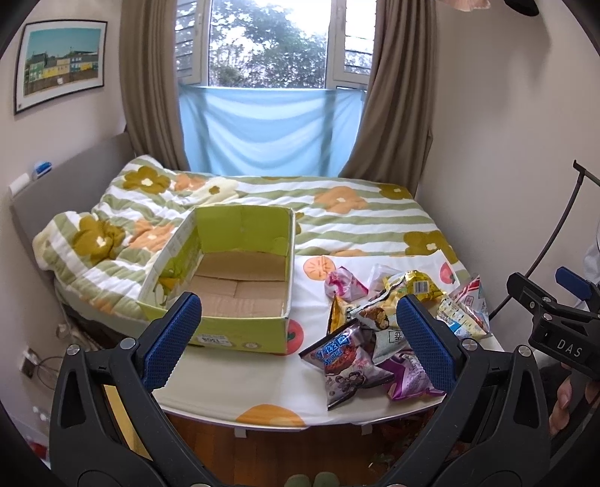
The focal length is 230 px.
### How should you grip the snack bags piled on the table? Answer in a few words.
Gently, without crushing the contents.

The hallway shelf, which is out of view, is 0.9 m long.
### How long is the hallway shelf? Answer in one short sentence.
The hallway shelf is 0.9 m long.

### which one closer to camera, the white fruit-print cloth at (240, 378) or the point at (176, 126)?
the white fruit-print cloth at (240, 378)

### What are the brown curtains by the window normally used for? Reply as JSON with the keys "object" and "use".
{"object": "brown curtains", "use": "covering the window to block light and give privacy"}

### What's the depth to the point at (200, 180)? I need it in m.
about 1.399 m

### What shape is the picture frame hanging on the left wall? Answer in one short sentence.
The picture frame is rectangular.

